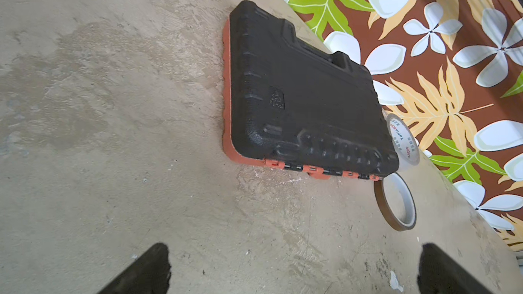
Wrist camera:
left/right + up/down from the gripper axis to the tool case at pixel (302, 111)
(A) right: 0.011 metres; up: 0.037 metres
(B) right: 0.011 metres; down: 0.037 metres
B

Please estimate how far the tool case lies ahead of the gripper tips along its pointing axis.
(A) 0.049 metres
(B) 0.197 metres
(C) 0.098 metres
B

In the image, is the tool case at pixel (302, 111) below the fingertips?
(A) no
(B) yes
A

